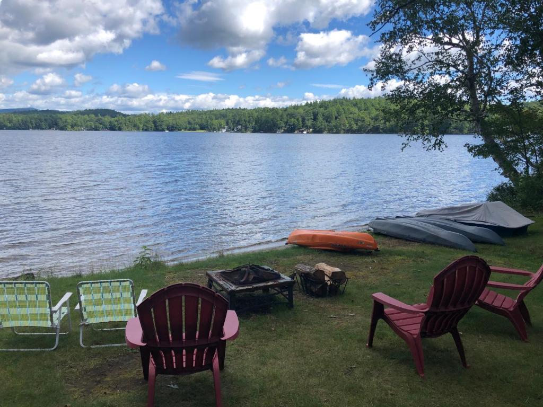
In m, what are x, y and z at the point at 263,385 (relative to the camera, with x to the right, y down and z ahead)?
(-0.09, 1.96, 4.50)

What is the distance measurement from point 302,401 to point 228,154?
69262 mm

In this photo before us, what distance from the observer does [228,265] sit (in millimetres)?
10578

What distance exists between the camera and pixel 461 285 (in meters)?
4.57

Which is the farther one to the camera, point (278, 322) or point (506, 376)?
point (278, 322)

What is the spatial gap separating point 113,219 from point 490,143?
674 inches

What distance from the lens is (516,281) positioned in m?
8.25

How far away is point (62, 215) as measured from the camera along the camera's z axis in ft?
70.2

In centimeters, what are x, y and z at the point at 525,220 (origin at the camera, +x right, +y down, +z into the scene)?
(860, 56, 1407)

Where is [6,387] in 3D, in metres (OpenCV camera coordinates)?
(-2.82, 1.97, 4.44)

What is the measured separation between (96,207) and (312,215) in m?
12.3

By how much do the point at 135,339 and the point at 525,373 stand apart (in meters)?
4.24

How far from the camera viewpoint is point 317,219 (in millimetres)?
21750

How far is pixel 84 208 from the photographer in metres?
23.5

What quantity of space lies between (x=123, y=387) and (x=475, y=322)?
4.96 meters

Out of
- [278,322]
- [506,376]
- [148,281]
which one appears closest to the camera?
[506,376]

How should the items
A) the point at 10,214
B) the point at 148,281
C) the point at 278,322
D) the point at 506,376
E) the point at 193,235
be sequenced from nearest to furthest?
the point at 506,376 < the point at 278,322 < the point at 148,281 < the point at 193,235 < the point at 10,214

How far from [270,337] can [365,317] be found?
1.67 m

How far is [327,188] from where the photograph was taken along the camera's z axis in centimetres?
3338

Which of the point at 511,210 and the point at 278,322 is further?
the point at 511,210

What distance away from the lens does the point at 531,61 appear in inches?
426

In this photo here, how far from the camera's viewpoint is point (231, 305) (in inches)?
257

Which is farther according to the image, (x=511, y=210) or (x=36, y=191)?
(x=36, y=191)
